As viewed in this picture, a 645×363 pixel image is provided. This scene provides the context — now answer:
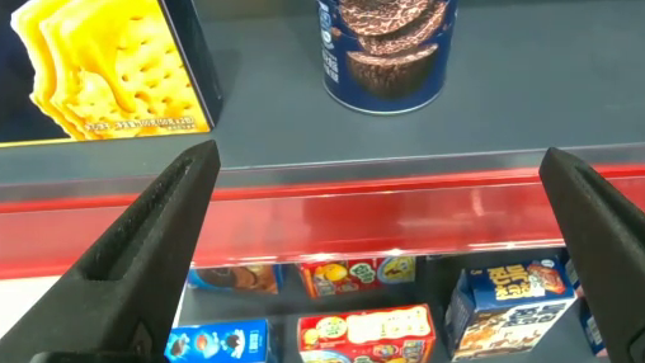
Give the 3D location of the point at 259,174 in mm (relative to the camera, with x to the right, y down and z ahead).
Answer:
(-29, -3, 199)

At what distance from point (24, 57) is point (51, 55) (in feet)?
0.04

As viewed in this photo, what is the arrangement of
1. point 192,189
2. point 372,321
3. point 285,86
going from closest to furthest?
1. point 192,189
2. point 285,86
3. point 372,321

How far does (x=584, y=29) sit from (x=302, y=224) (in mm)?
206

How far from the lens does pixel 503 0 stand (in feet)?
0.85

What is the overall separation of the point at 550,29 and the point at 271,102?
0.17m

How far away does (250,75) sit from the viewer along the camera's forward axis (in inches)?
9.30

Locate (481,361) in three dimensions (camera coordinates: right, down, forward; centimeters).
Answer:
(19.3, 21.7, 48.7)

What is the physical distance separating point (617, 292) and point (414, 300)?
1.534 ft

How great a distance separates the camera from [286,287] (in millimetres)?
552

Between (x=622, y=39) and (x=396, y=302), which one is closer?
(x=622, y=39)

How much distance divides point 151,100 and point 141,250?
13.1cm

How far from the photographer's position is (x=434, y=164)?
192 millimetres

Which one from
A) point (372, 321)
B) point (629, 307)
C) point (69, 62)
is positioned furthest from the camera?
point (372, 321)

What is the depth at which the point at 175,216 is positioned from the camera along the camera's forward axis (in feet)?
0.32

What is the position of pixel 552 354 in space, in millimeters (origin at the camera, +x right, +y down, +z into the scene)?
(283, 213, 489)

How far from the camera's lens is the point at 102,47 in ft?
0.57

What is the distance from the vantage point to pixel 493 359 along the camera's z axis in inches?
19.23

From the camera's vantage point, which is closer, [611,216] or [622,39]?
[611,216]

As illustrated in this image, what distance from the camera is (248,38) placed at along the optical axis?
0.26 meters

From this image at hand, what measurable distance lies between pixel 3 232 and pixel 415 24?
0.21m

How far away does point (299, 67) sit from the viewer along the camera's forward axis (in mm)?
237
